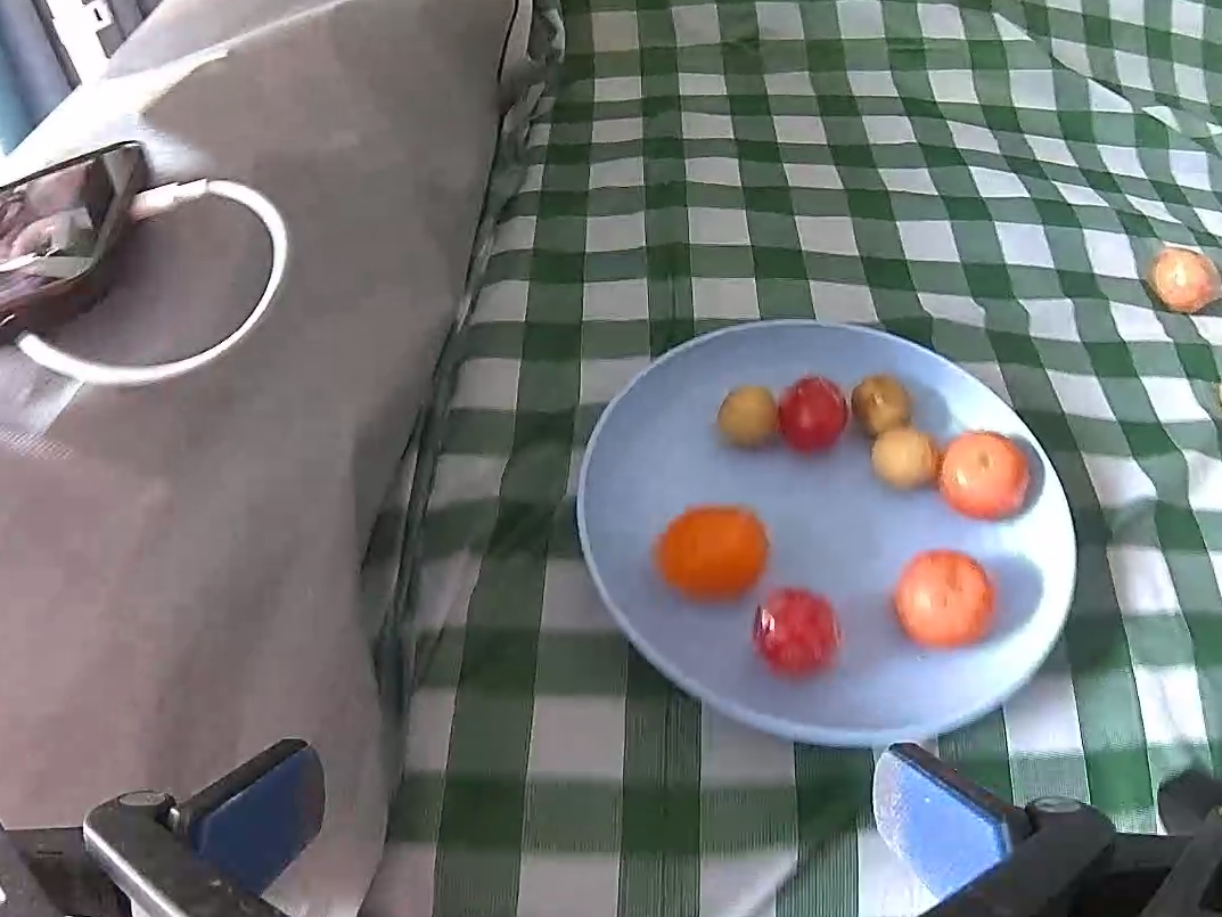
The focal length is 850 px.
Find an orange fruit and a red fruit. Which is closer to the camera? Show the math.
Orange fruit: at (714, 548), depth ≈ 29.4 cm
Red fruit: at (814, 409), depth ≈ 33.2 cm
Comparison: 29.4 < 33.2
Closer: orange fruit
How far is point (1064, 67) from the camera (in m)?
0.464
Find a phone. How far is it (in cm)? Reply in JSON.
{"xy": [11, 260], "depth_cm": 19.5}
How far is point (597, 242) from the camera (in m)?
0.434
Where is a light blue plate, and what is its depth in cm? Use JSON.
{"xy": [846, 532], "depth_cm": 32.3}
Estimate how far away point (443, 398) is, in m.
0.367
